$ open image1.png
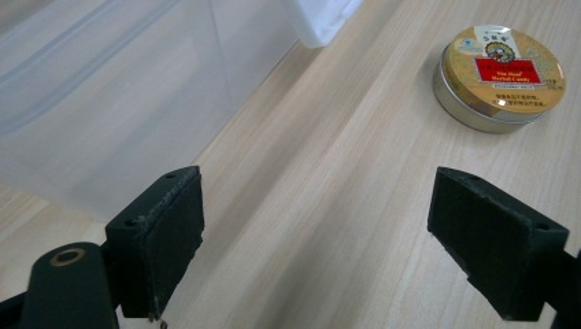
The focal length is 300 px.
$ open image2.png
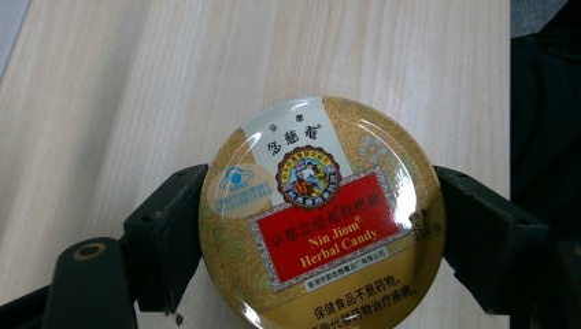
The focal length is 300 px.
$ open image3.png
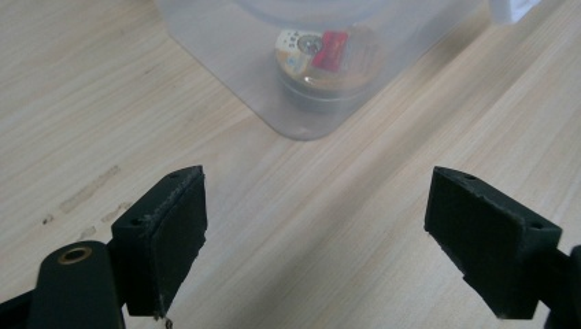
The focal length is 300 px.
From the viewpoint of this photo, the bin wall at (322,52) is 19.2 cm away.
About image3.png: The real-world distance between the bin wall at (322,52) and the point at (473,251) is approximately 15.2 cm.
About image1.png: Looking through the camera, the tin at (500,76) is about 17.6 cm away.
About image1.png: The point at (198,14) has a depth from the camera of 22.1 cm.
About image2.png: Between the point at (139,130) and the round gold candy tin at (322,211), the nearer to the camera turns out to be the round gold candy tin at (322,211).
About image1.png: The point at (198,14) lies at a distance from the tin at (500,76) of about 20.9 cm.
